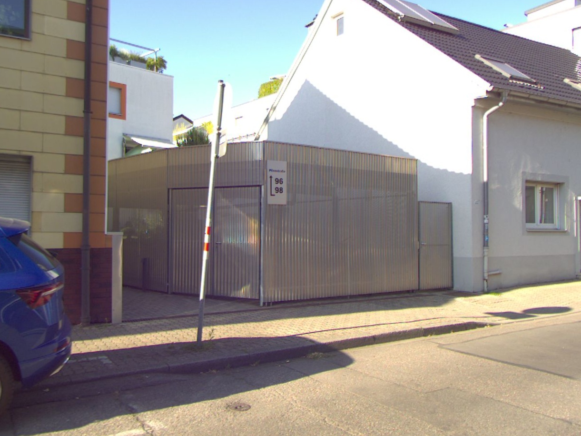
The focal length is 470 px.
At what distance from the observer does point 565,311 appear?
10.2m

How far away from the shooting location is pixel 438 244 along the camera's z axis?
1203 centimetres

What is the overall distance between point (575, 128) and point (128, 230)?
42.3 feet

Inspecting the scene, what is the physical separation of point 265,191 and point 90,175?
3.28 m

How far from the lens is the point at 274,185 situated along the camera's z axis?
8896mm

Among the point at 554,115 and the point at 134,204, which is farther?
the point at 554,115

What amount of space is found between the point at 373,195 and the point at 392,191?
24.6 inches

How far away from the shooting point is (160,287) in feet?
31.6

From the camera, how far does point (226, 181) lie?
8.99m

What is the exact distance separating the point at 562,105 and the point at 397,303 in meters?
7.19

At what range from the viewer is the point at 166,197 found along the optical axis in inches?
374

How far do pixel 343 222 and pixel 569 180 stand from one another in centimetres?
817

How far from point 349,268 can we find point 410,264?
1927mm

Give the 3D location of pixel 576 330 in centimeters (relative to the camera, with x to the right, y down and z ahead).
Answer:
(463, 175, 824)

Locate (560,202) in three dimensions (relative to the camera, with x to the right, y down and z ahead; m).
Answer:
(7.51, -0.43, 14.06)

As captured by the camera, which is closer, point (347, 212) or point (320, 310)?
point (320, 310)

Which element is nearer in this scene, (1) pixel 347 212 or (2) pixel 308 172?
(2) pixel 308 172

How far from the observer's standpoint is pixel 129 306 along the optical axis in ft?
29.5

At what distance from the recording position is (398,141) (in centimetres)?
1320

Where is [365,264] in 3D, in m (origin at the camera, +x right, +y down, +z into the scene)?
(1.58, 0.97, 10.33)

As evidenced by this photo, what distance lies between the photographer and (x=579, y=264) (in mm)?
14805

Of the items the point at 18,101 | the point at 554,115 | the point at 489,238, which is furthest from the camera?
the point at 554,115

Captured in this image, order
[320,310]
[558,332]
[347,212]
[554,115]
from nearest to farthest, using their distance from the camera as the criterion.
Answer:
[558,332]
[320,310]
[347,212]
[554,115]
